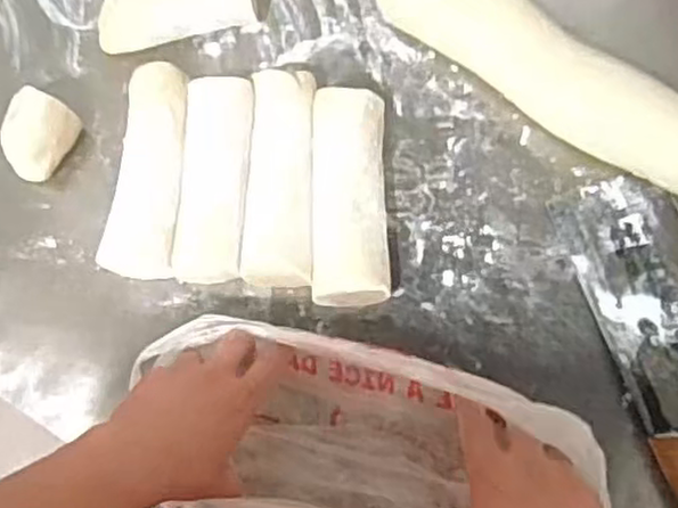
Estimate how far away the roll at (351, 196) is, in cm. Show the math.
Edges: (351, 87), (351, 307)
Physical span ≈ 16.9 cm
Span in pixels = 307 − 87 = 220 px
Focal length ≈ 790 px
Depth = focal length × physical span ÷ span in pixels = 790 × 16.9 ÷ 220 = 60.7 cm
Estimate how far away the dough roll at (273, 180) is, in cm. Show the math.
Edges: (283, 69), (273, 290)
Physical span ≈ 17.3 cm
Span in pixels = √((283 − 273)² + (290 − 69)²) = 221 px
Depth = focal length × physical span ÷ span in pixels = 790 × 17.3 ÷ 221 = 61.8 cm
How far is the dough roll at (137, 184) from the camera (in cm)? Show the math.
Edges: (157, 60), (131, 280)
Physical span ≈ 17.5 cm
Span in pixels = √((157 − 131)² + (280 − 60)²) = 222 px
Depth = focal length × physical span ÷ span in pixels = 790 × 17.5 ÷ 222 = 62.3 cm
